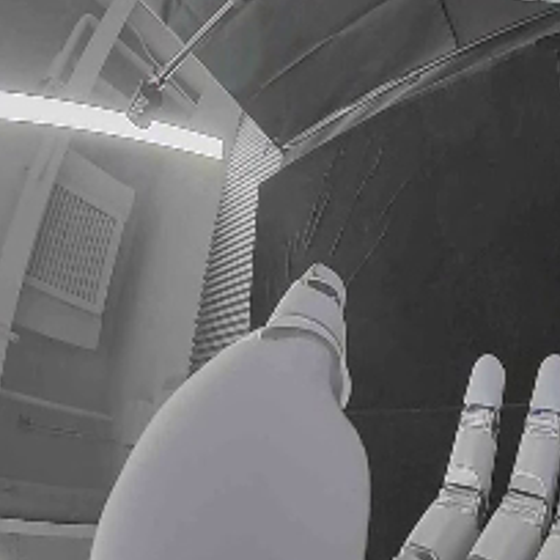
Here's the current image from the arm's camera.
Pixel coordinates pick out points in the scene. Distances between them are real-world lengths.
(1) Distance of the spot at (314, 127) relative to the spot at (350, 67)?
Solution: 26 centimetres
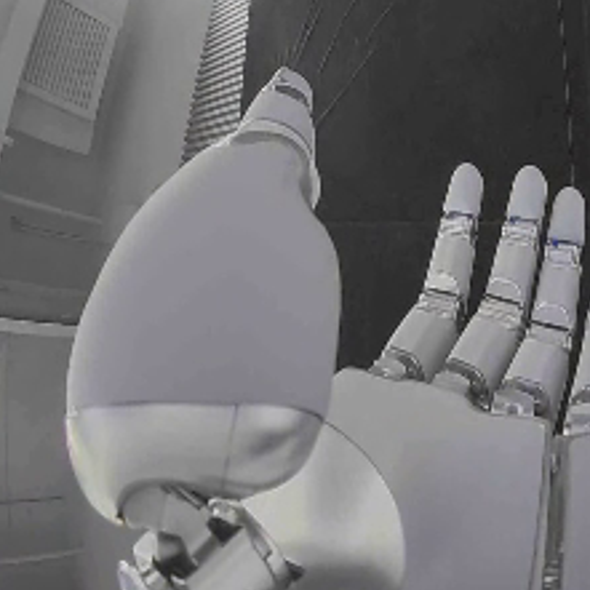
(2) Distance of the spot at (399, 252) relative to the spot at (60, 460)?
Solution: 219 centimetres
